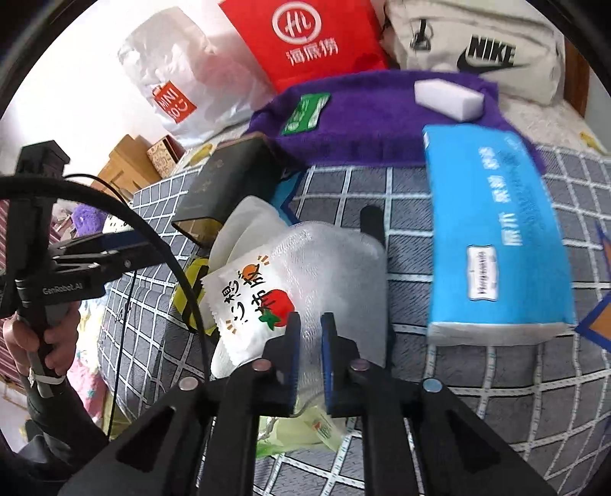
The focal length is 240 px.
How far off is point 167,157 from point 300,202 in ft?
2.637

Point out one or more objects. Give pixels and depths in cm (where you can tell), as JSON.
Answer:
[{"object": "blue tissue pack", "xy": [497, 237], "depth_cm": 9.0}, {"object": "clear plastic bag", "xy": [313, 275]}]

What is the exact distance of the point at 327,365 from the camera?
3.20 inches

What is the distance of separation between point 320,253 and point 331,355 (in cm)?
7.0

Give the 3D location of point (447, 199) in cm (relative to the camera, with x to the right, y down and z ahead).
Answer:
(7.8, -3.4, 11.4)

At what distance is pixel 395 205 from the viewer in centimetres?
19.4

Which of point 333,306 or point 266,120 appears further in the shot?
point 266,120

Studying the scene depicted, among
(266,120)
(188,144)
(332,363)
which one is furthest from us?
(188,144)

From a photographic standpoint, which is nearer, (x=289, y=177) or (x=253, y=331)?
(x=253, y=331)

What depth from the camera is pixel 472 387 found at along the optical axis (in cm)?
10.5

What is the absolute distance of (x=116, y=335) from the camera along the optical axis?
10.48 inches

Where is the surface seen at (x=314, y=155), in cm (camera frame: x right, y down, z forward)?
(0.4, -11.2, 23.7)

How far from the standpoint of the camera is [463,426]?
0.146ft

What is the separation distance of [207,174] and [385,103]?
25.7 centimetres

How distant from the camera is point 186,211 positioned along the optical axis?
20.5cm

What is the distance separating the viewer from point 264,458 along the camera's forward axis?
130mm

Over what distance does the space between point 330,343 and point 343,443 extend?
9.4 centimetres

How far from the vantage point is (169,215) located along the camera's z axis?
0.346 m
